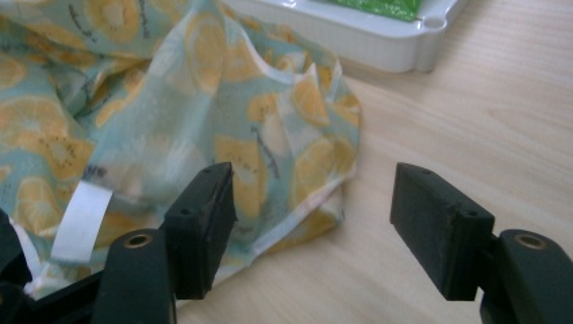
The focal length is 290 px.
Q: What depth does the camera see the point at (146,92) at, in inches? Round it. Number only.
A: 5
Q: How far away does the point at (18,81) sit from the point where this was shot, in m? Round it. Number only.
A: 0.24
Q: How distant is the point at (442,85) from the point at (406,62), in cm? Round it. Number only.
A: 3
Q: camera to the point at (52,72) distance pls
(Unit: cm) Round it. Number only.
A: 27
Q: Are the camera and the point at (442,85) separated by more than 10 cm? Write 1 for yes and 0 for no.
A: 1
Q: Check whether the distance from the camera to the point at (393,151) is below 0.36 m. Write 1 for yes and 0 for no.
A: 1
